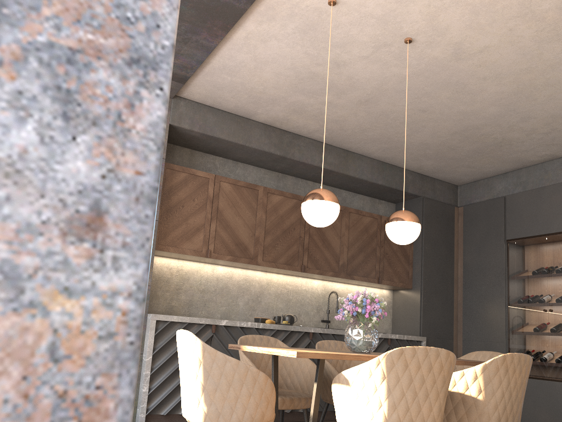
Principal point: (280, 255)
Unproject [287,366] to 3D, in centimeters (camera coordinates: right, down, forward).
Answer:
(5, 81, 355)

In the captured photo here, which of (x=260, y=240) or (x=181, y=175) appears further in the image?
(x=260, y=240)

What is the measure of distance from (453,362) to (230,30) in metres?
2.83

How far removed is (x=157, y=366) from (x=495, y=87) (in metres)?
3.77

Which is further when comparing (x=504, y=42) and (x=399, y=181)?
(x=399, y=181)

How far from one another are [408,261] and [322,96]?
2647mm

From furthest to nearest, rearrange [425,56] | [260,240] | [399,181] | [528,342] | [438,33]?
1. [399,181]
2. [528,342]
3. [260,240]
4. [425,56]
5. [438,33]

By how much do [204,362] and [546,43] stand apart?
3303mm

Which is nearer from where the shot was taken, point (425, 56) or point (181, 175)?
point (425, 56)

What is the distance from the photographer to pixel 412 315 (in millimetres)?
6145

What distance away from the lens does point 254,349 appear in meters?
2.68

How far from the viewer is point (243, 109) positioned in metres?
4.87

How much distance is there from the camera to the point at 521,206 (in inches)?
230

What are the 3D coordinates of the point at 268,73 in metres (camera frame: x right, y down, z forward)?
(-0.11, -1.57, 4.17)

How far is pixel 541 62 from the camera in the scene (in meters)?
3.75

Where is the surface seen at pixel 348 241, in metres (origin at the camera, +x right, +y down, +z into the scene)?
(0.81, -0.17, 5.77)

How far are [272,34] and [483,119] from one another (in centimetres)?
234

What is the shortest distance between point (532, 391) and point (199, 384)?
14.9 ft

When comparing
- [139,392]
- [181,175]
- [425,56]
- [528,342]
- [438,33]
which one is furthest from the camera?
[528,342]

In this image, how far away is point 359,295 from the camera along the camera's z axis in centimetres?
306

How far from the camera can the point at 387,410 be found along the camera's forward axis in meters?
2.12

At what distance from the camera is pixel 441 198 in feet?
21.3

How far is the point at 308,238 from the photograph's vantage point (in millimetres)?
5465
